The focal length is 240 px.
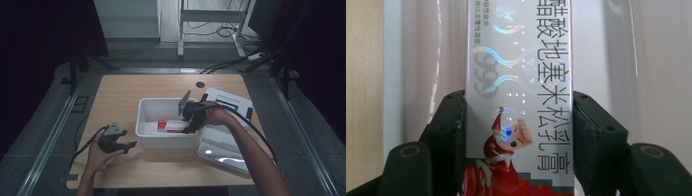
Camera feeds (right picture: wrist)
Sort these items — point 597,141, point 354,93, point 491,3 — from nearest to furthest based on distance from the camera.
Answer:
point 597,141, point 491,3, point 354,93

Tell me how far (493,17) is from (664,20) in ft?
0.669

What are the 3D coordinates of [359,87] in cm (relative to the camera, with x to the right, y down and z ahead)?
(-14.4, -0.9, 20.5)

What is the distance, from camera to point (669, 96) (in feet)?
0.756

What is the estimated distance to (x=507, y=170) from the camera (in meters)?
0.089

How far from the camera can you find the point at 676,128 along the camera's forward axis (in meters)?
0.229

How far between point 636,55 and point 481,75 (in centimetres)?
18.5

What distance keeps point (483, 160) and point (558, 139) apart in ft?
0.094

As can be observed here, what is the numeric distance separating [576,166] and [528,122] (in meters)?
0.023

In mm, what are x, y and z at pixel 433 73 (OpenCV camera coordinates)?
(-76, -22, 212)

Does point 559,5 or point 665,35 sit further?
point 665,35

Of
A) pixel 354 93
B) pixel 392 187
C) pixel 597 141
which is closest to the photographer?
pixel 392 187

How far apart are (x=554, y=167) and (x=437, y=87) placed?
0.153 m

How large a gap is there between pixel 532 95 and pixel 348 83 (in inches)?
7.63

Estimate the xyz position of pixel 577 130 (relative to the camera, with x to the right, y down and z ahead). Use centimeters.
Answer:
(2.0, 1.1, 8.8)

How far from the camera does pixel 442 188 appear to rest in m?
0.075

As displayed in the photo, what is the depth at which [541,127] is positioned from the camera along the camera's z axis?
0.091 m

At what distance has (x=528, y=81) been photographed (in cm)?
9.3

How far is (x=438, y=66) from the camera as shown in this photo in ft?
0.698

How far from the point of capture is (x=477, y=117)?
0.297 ft

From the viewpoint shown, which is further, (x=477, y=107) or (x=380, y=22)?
(x=380, y=22)

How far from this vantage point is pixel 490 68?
0.304 feet

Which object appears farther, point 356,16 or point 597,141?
point 356,16
